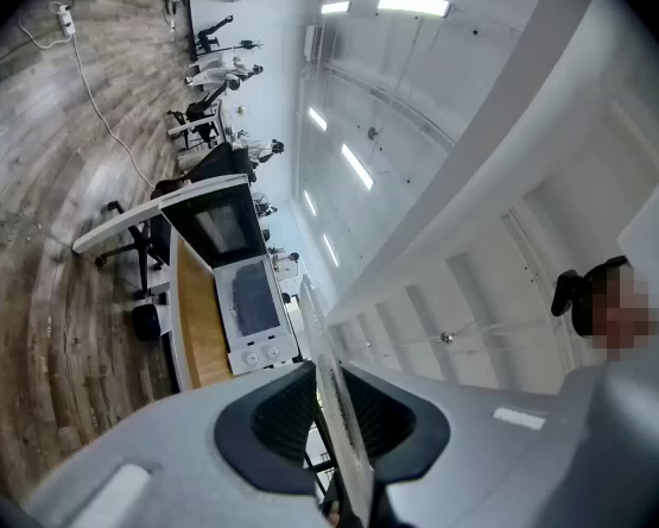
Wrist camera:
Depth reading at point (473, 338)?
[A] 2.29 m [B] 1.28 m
A
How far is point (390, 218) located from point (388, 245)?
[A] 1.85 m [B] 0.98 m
A
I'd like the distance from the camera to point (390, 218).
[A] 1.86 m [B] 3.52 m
B
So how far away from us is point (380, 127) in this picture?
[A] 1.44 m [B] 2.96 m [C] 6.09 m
B
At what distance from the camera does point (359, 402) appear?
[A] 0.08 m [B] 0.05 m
A
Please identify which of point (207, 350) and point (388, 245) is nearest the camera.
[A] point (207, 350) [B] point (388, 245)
A
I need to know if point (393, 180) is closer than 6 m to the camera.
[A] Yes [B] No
A
